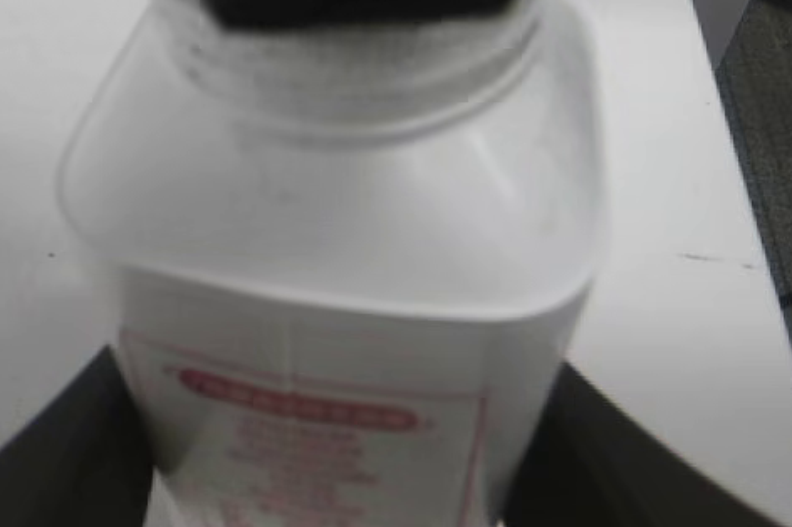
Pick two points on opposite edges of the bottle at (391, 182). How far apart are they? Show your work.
True size ≈ 12.9 cm
Edge pixels: (59, 182), (601, 182)
Size in the image = 601 - 59 = 542 px
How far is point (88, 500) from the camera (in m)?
0.089
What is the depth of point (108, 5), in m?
0.244
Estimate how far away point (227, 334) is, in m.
0.080
